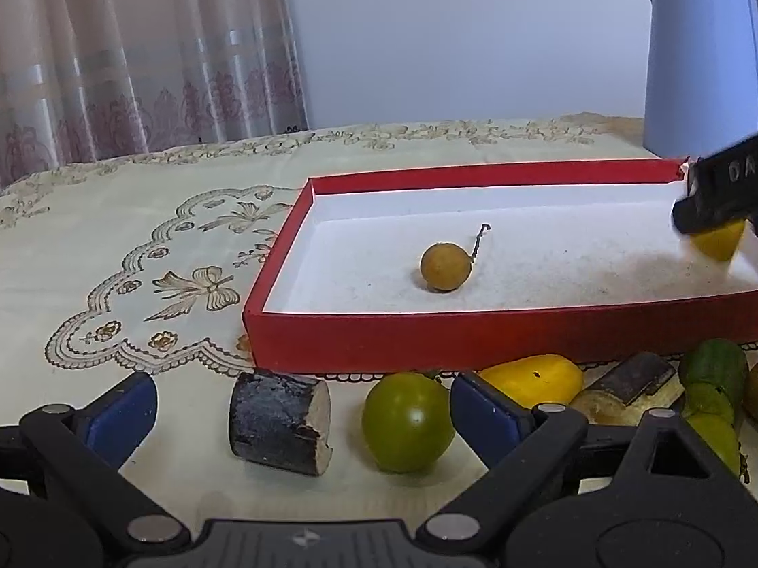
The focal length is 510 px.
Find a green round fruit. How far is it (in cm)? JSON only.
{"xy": [409, 423], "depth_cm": 16.3}
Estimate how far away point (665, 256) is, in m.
0.268
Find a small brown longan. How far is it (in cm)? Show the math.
Position in the image: (443, 266)
Edge pixels: (419, 267), (471, 267)
Span in pixels = 471 - 419 = 52 px
Actual span ≈ 2.9 cm
Distance = focal length · actual span / span in pixels = 510 · 2.9 / 52 = 28.4 cm
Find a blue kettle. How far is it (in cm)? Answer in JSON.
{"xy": [716, 56], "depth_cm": 35.8}
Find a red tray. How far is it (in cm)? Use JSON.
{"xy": [528, 332], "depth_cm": 19.5}
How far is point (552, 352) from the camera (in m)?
0.198
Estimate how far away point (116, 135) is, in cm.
103.1
